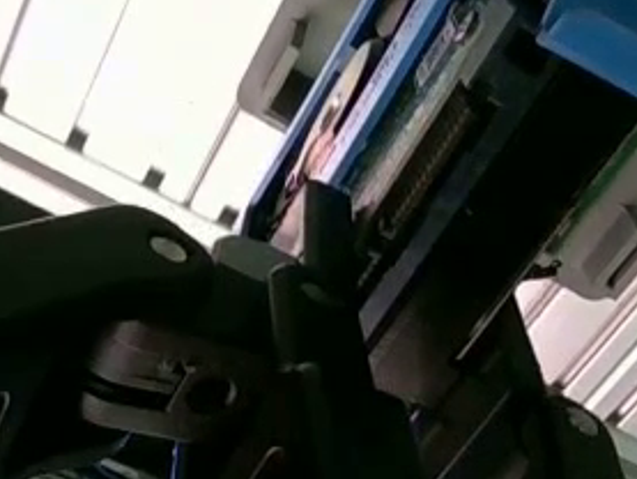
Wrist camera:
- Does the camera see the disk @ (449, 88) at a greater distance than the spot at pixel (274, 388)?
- yes
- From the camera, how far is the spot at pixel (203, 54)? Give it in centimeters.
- 41.5 centimeters
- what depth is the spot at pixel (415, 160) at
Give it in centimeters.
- 14.1 centimeters
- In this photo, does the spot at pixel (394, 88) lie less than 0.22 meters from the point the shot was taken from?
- yes
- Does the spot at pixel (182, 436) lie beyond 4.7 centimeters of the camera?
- yes
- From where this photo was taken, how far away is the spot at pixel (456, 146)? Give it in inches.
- 5.3 inches
